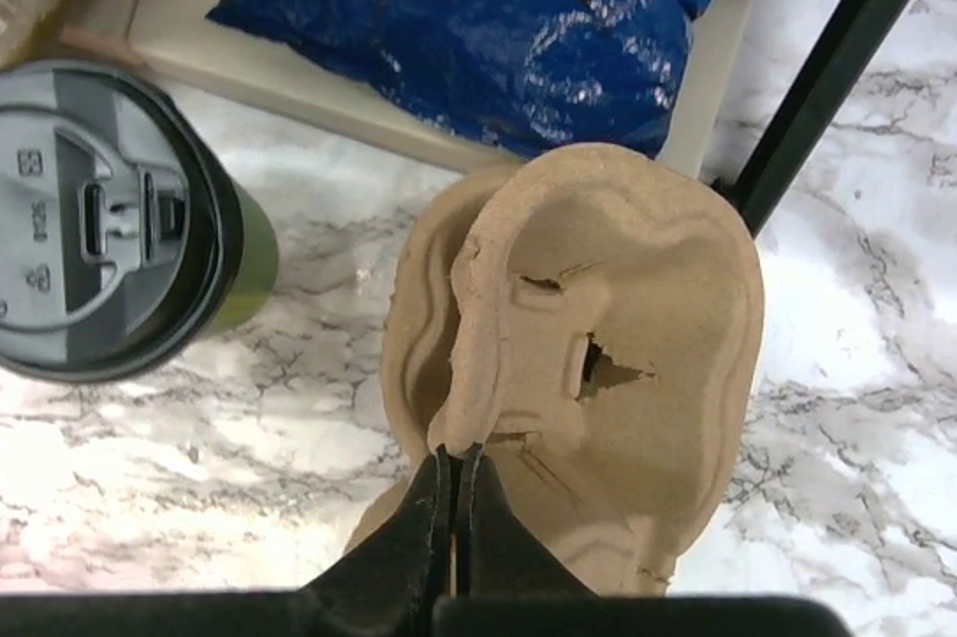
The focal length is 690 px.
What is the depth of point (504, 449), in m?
0.188
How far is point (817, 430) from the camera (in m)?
0.314
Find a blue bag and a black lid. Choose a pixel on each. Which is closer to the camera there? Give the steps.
Blue bag: pixel (530, 53), depth ≈ 20.8 cm
Black lid: pixel (85, 224), depth ≈ 18.4 cm
Depths: 18.4 < 20.8
Closer: black lid
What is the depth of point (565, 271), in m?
0.189
